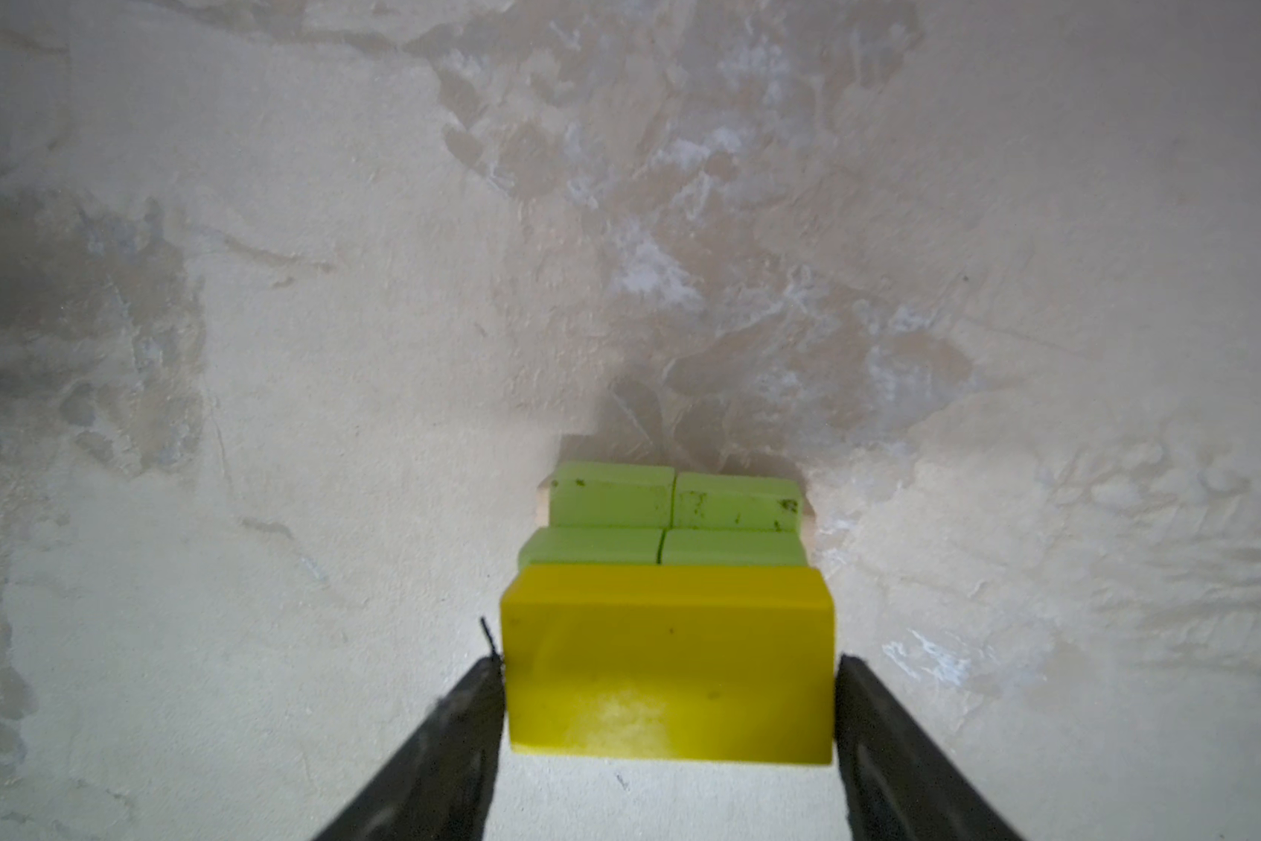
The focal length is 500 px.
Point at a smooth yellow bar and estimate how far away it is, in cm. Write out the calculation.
Pixel: (655, 661)
Endpoints: (505, 662), (834, 665)
Size in the image = √((834 − 505)² + (665 − 662)²) = 329 px
Real size ≈ 5.8 cm
Depth = focal length × real size / size in the image = 500 × 5.8 / 329 = 8.8 cm
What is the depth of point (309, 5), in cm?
13.9
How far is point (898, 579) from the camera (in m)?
0.146
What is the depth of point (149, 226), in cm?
15.2
